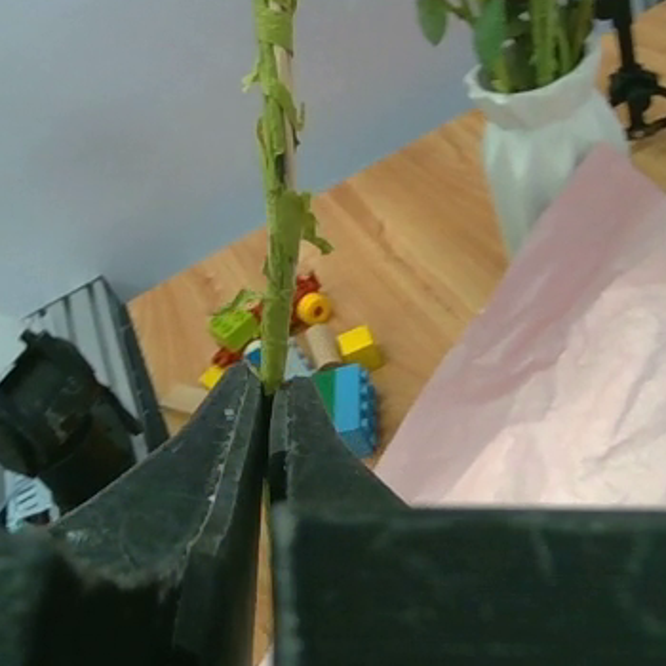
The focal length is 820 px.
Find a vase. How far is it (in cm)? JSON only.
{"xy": [556, 120], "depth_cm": 42.4}
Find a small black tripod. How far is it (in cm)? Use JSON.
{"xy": [634, 82], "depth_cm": 68.8}
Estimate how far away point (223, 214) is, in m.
0.926
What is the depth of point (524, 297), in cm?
44.7
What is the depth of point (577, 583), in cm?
3.3
